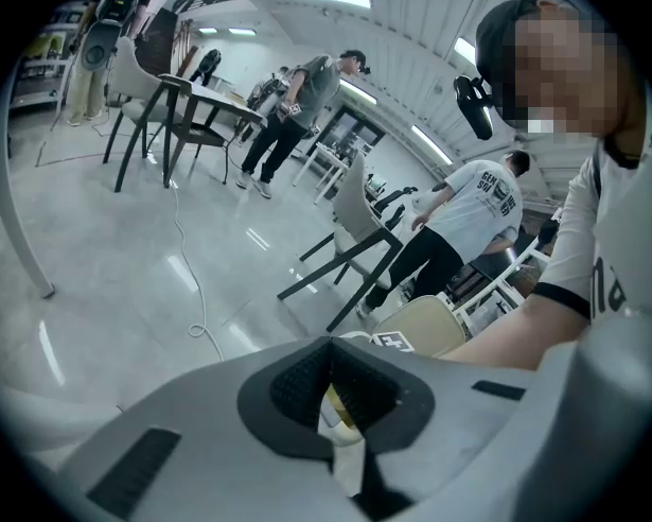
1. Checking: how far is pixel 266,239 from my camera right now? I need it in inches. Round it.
about 45 in
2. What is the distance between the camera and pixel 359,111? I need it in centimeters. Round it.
about 359 cm
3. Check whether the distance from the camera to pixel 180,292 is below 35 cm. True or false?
false
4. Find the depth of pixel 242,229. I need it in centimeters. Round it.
about 104 cm
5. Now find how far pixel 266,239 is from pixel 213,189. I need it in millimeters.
about 660 mm
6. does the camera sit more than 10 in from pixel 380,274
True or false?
true
